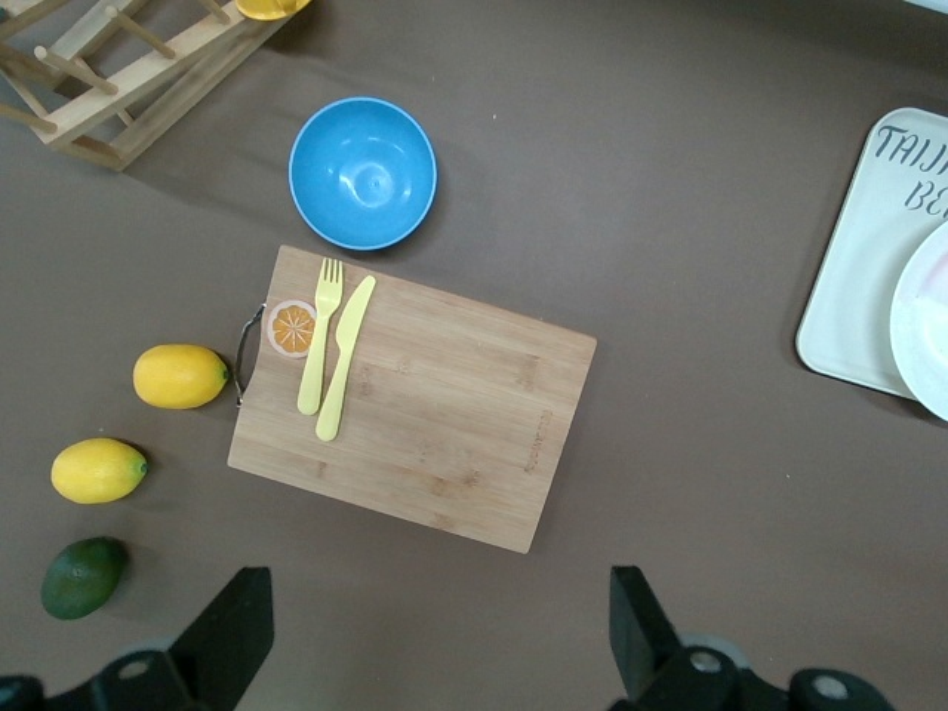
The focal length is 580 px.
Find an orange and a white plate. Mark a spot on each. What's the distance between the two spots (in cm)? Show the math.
Orange: pixel (291, 322), depth ≈ 57.5 cm
White plate: pixel (920, 304), depth ≈ 57.3 cm
Gap across the image ≈ 63.4 cm
Depth gap = 57.5 − 57.3 = 0.2 cm
Total distance = √(gap across the image² + depth gap²) = √(63.4² + 0.2²) = 63.4 cm
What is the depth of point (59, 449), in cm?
60.9
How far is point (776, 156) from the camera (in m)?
0.561
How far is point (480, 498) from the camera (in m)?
0.597
